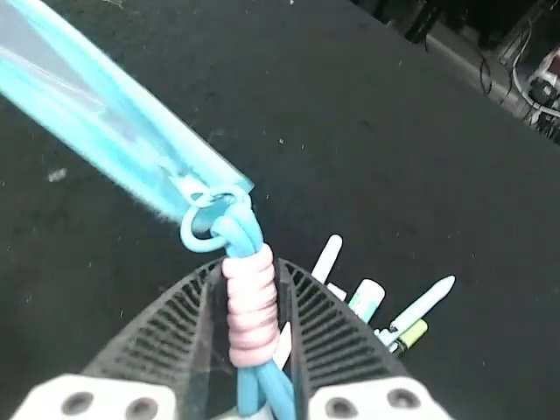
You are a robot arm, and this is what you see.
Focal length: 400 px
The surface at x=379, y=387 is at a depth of 76 mm.
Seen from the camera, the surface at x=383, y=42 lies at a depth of 421 mm.
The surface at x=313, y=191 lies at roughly 347 mm from the camera.
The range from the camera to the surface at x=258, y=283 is 125 mm.
